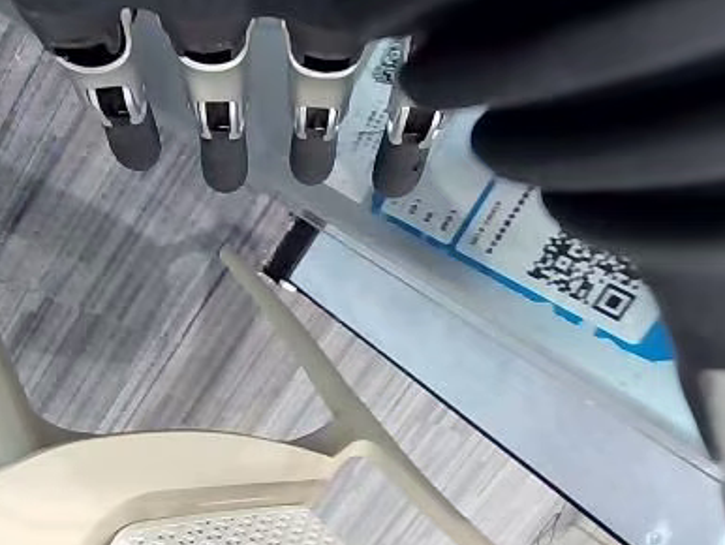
Which is closer: the spot at <387, 34>, the spot at <248, 367>?
the spot at <387, 34>

Which is closer: the spot at <513, 102>, the spot at <188, 391>?
the spot at <513, 102>

Which is closer: the spot at <511, 81>, the spot at <188, 318>?
the spot at <511, 81>

Guess how far the spot at <224, 406> is from the lens. [meters] A rough figure will do.
0.94m

